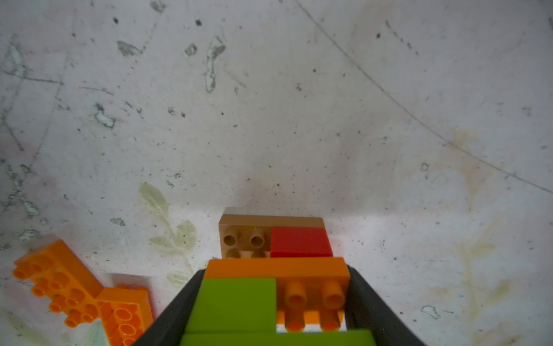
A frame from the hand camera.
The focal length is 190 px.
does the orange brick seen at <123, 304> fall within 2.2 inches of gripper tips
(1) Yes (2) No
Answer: (2) No
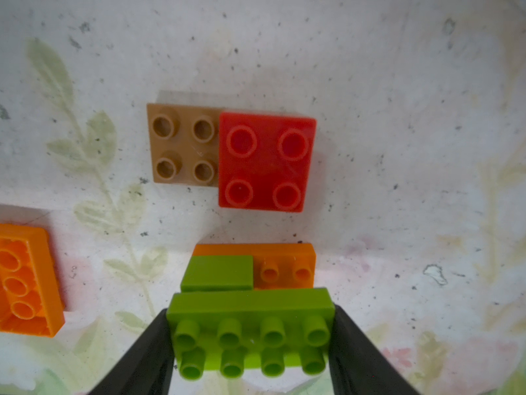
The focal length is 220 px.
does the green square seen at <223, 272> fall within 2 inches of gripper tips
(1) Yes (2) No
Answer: (1) Yes
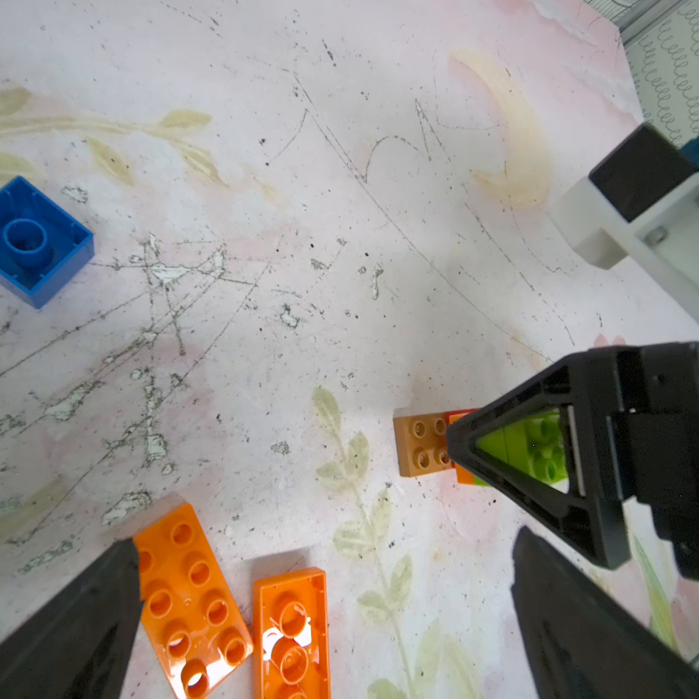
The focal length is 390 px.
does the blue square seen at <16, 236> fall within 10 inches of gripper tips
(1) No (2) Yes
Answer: (2) Yes
